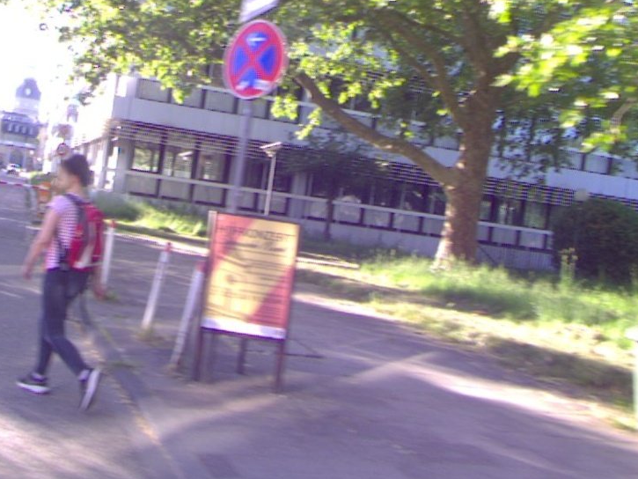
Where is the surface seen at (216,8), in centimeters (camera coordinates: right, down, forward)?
(-259, -554, 2121)

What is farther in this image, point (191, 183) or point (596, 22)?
point (191, 183)

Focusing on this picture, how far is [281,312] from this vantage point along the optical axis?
21.8ft

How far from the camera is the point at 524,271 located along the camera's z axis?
1377 inches

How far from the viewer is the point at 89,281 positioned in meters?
5.62

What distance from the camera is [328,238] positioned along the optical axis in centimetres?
3247

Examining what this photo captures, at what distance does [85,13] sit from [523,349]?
623 inches

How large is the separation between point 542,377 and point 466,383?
1305 mm

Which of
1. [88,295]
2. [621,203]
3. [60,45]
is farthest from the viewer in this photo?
[621,203]

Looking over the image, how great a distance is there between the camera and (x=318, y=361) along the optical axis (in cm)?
839

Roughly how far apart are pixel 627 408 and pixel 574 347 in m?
3.11

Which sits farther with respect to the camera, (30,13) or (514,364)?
(30,13)

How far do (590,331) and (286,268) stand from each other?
7454mm

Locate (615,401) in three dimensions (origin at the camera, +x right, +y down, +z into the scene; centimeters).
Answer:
(266, 142, 843)

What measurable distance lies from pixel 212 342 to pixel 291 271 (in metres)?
2.02

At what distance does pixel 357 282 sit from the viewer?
1755 centimetres

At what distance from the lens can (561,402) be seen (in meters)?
8.23

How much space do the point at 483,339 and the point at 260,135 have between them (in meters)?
24.8

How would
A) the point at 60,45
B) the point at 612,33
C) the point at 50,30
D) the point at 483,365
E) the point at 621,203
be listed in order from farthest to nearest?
the point at 621,203 > the point at 60,45 > the point at 50,30 > the point at 483,365 > the point at 612,33

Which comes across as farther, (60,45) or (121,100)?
(121,100)

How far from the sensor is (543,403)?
8.07 m

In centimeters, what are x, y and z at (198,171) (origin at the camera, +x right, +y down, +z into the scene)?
(-488, -264, 3434)

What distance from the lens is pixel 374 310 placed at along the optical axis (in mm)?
13725
